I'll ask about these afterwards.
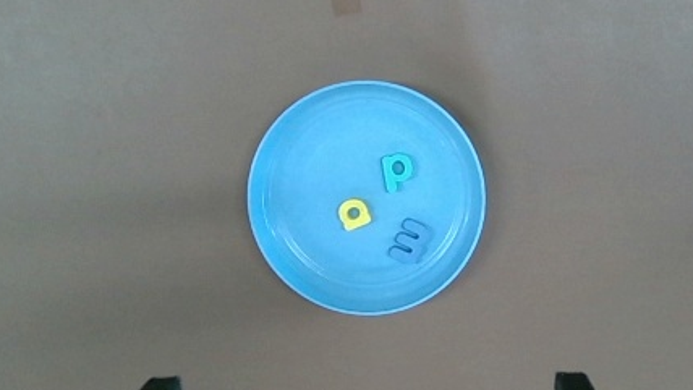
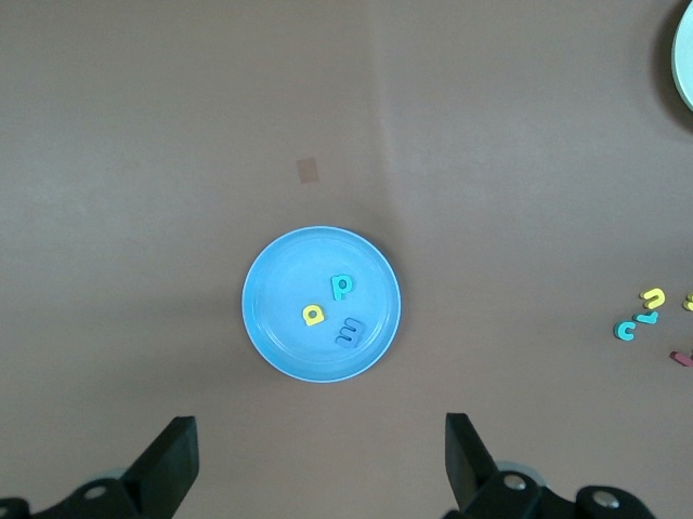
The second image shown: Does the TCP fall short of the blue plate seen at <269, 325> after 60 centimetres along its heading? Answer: no
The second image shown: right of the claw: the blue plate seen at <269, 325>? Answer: no
